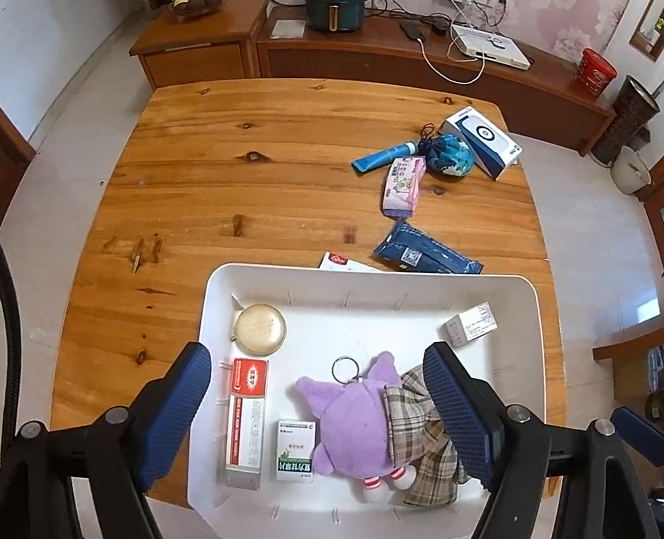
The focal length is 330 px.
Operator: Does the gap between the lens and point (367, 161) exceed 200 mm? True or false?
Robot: True
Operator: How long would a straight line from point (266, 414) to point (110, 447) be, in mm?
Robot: Around 262 mm
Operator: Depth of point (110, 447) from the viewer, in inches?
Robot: Around 2.3 in
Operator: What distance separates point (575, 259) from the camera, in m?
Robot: Around 1.103 m
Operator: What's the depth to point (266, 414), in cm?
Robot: Around 30.0 cm
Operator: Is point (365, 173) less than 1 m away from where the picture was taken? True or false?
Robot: True
